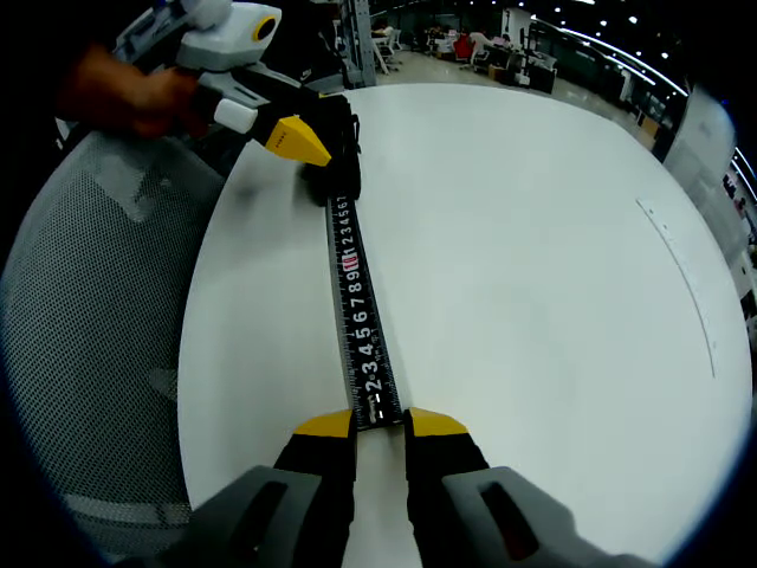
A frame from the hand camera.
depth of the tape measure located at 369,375 12.5 cm.
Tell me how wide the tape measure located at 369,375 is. 2.4 cm.
